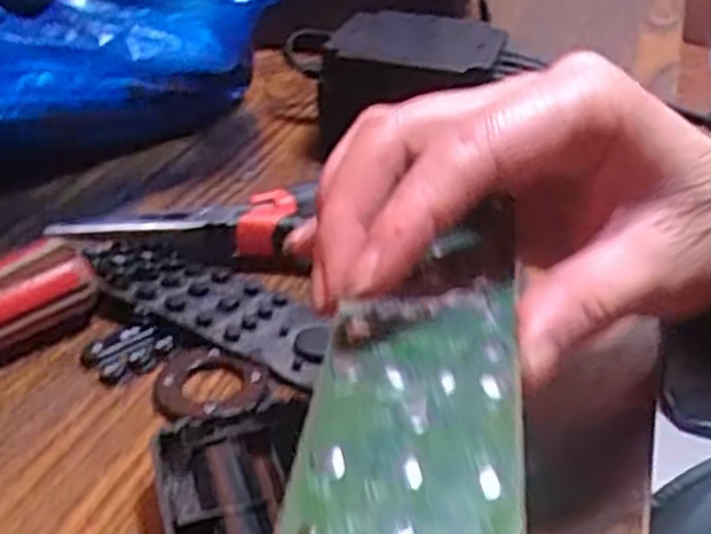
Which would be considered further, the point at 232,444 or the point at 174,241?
the point at 174,241

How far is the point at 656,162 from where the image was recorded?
193 millimetres

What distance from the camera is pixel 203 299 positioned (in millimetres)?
286

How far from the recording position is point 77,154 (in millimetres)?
362

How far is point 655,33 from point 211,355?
42.5cm

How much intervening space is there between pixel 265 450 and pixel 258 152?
0.199 m

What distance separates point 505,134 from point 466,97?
2.9 cm

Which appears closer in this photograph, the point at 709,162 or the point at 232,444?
the point at 709,162

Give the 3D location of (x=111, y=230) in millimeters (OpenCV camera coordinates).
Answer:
(-86, -13, 304)

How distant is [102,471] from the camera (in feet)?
0.761

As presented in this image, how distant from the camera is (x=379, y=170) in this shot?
0.192 metres

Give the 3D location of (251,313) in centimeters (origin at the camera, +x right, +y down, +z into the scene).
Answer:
(-3.5, 1.5, 28.4)

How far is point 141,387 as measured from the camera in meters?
0.259

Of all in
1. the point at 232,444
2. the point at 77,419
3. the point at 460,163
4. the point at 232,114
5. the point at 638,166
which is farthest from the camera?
the point at 232,114

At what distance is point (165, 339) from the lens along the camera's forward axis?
0.272 metres

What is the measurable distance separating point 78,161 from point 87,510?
18.5 centimetres

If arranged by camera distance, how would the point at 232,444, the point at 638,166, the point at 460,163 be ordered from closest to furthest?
1. the point at 460,163
2. the point at 638,166
3. the point at 232,444

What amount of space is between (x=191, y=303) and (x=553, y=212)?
5.31 inches

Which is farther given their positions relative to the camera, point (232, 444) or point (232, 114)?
point (232, 114)

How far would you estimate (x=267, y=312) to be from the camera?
286mm

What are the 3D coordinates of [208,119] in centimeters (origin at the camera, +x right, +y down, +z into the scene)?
(-7.0, -7.0, 40.8)

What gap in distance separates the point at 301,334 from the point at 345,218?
95 millimetres

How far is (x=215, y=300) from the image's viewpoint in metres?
0.287
